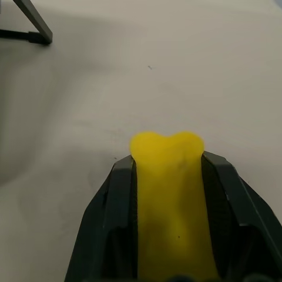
measured depth of the yellow eraser at x=166, y=176 - 92mm
the yellow eraser at x=166, y=176 ↔ the surface at x=188, y=234 distance - 23mm
deeper object, the surface at x=81, y=121 vs the surface at x=168, y=245 - The surface at x=81, y=121
the surface at x=82, y=183 or the surface at x=171, y=269 farther away - The surface at x=82, y=183
sensor-to-surface at x=143, y=143 distance - 97mm
